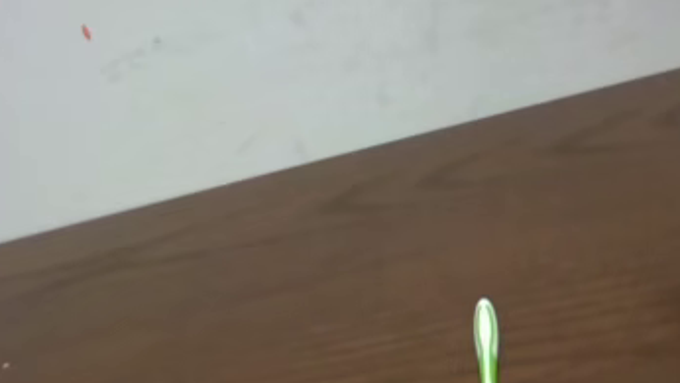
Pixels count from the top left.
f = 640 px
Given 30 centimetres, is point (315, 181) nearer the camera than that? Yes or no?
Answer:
no
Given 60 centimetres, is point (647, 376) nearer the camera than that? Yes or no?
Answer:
yes
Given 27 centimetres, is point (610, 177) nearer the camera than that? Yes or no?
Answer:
no
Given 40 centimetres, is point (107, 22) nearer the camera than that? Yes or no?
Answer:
no
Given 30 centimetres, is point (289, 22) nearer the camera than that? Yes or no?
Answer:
no
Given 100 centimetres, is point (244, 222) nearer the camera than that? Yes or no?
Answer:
yes
